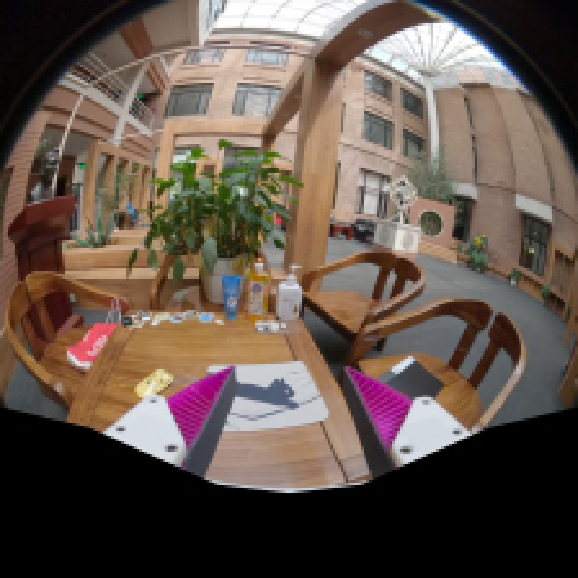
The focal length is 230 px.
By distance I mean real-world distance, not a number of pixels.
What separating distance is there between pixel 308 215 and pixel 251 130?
139.79 inches

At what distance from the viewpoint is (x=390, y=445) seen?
67mm

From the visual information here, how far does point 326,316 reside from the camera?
1278 millimetres

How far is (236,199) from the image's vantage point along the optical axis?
1.062 m

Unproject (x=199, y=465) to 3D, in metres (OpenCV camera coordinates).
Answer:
(-0.039, 0.077, 0.068)

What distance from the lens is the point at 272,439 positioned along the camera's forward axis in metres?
0.360

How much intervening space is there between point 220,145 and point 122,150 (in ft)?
20.627

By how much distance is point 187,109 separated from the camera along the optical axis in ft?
15.688

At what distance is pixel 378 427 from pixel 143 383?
0.535 metres

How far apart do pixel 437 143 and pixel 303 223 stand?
8747 mm

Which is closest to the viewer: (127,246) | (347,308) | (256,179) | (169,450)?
(169,450)

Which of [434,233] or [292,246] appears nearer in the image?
[292,246]

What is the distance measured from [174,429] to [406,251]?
6150mm

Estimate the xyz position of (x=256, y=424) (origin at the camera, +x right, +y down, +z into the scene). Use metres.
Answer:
(-0.066, 0.274, 0.391)

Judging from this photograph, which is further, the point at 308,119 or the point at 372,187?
the point at 372,187

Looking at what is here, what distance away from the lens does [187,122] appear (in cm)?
343.7

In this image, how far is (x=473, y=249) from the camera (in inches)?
221.64

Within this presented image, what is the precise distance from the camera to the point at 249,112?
5.223 meters

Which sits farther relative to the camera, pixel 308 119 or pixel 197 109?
pixel 197 109

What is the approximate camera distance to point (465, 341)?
818 mm

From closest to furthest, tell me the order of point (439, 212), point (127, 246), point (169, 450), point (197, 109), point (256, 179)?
point (169, 450)
point (256, 179)
point (127, 246)
point (197, 109)
point (439, 212)

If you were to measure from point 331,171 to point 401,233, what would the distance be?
4.233 metres

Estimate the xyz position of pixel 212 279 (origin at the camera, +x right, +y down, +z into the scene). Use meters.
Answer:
(-0.401, -0.044, 1.140)
